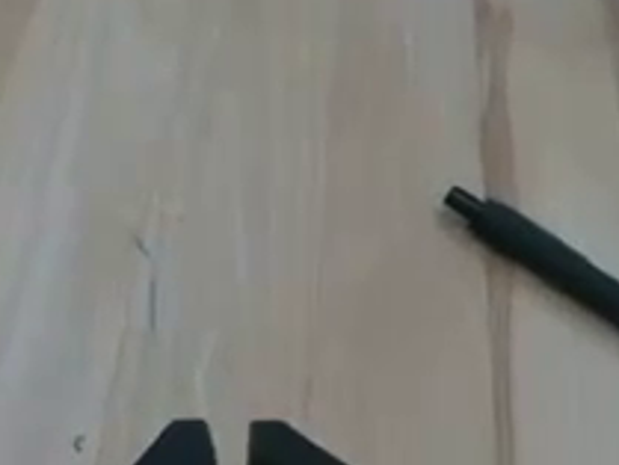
The surface at (371, 72) vs the surface at (111, 404): how much deeper into the scene is the first (cm)? Answer: Approximately 9.2 centimeters
How far does the camera sit from the surface at (122, 383) (cm)? Answer: Approximately 21.9 centimeters
The surface at (111, 256) is it farther from camera than the surface at (561, 214)? Yes or no? Answer: No
If I'm looking through this camera, how far away is the surface at (493, 288) (cm)? Answer: Approximately 26.8 centimeters
